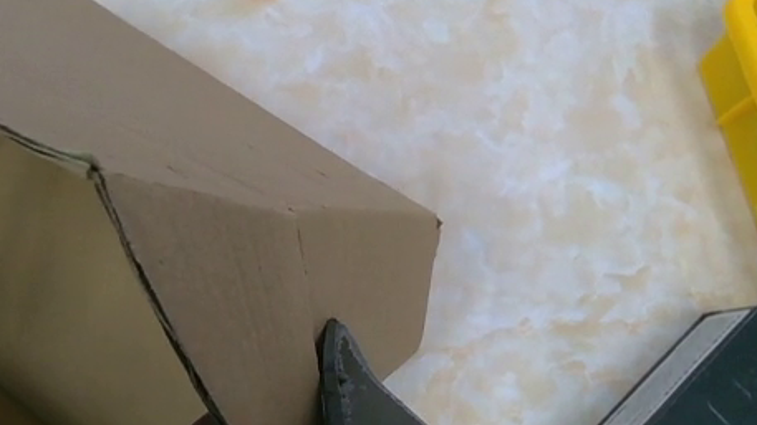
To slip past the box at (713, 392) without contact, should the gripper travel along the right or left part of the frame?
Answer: left
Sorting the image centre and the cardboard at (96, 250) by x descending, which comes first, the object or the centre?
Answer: the centre
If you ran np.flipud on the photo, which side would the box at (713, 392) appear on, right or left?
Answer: right
